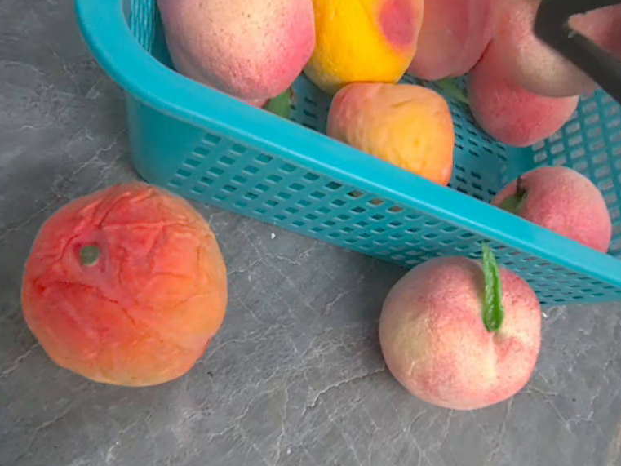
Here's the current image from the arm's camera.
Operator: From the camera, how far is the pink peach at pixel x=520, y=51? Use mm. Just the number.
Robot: 271
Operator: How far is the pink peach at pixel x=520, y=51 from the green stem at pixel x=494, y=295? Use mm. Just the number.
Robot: 114
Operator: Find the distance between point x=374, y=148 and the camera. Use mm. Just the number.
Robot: 283
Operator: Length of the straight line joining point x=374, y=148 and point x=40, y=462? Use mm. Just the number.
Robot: 196
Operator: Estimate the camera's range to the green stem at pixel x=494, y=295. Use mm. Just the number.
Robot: 255
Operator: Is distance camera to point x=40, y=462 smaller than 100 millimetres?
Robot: No
